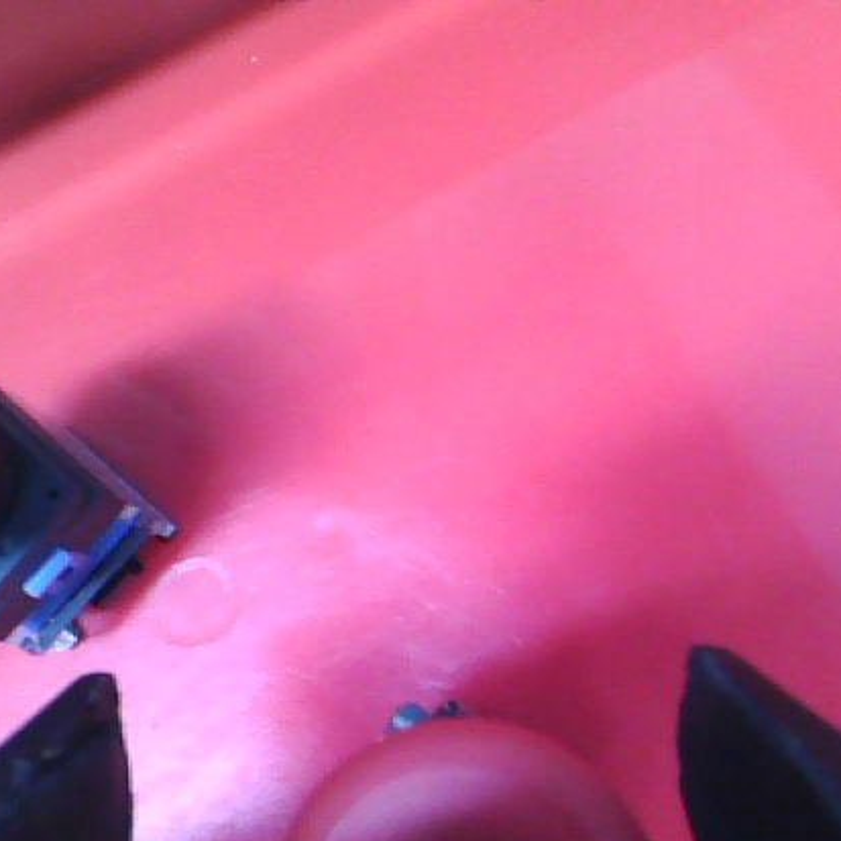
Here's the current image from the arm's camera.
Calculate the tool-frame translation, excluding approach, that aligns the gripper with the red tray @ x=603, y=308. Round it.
right by 3 cm, then up by 3 cm
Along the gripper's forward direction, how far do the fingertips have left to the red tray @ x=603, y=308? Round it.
~8 cm
